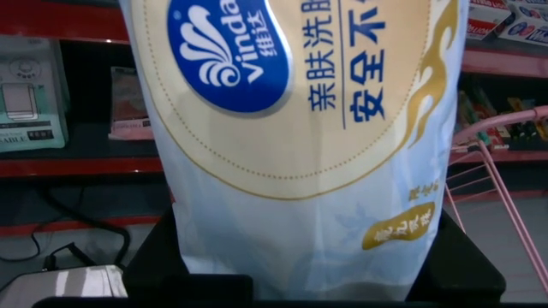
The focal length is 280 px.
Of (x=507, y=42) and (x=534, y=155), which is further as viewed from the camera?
(x=534, y=155)

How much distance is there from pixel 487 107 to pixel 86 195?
1468mm

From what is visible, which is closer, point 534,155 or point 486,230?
point 534,155

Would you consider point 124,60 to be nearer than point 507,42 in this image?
No

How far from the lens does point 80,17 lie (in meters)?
0.320

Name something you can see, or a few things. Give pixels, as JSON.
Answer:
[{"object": "blue logo", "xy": [272, 92]}]

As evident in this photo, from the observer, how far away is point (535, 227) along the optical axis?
142.1 centimetres

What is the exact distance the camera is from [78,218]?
3.089 feet

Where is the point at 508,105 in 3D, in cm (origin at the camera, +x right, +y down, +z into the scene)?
(90.8, -18.1, 106.1)

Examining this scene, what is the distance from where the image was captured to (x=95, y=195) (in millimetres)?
987

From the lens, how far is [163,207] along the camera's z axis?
1023 mm

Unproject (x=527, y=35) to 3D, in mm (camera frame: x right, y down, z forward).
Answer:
(433, -198, 470)

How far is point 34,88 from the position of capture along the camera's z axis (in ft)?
1.975

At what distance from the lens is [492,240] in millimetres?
1344

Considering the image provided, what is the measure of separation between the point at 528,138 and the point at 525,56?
0.711m

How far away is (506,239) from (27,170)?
1.887 meters

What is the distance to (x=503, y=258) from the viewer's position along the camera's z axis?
4.301 feet

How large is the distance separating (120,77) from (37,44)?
0.551 ft
